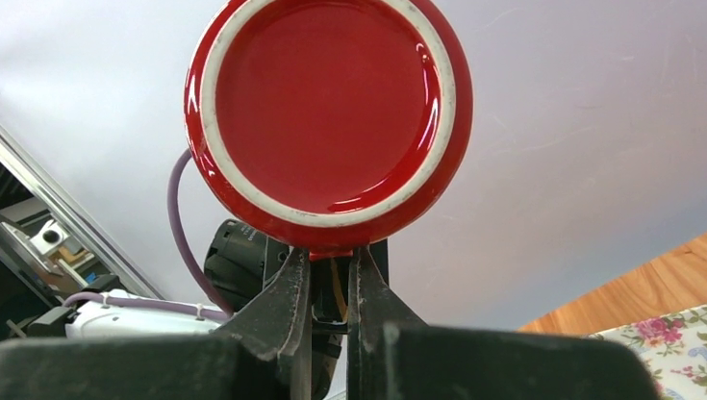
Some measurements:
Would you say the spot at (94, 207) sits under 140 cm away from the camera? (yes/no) Yes
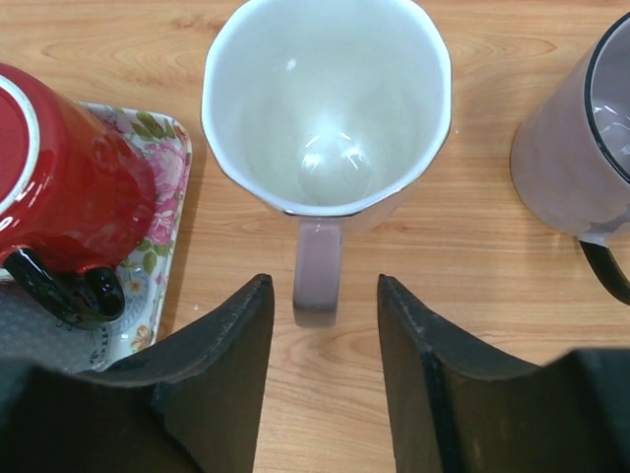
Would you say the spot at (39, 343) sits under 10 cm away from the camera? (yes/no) No
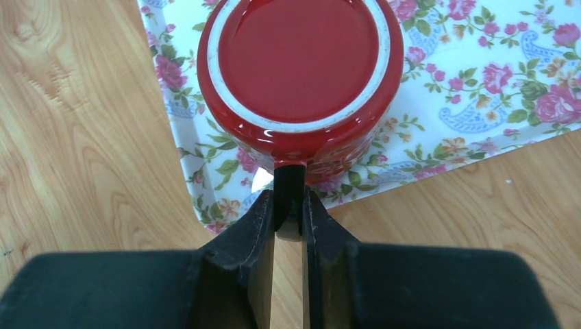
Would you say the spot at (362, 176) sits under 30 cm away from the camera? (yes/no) Yes
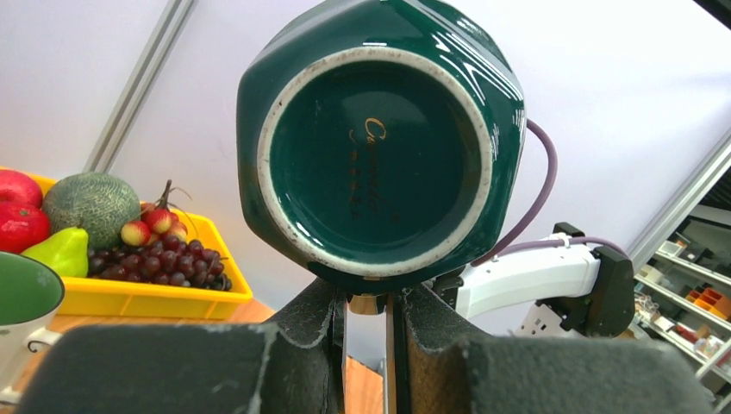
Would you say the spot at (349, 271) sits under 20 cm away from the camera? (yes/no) Yes
